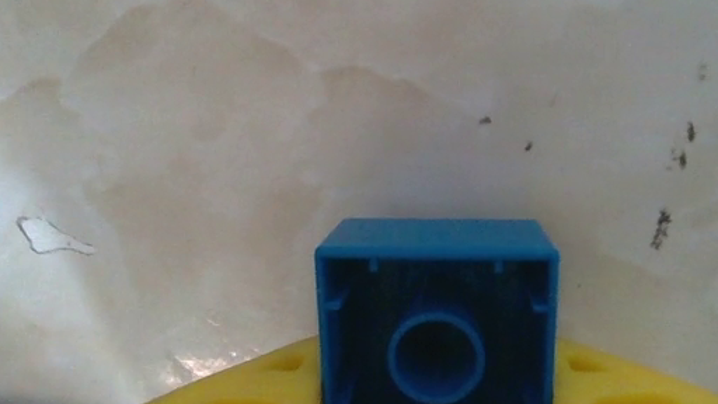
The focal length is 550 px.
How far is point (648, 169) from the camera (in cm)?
8.8
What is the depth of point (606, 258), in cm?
9.1
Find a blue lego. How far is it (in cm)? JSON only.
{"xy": [438, 310], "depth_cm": 7.0}
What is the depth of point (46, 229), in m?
0.107
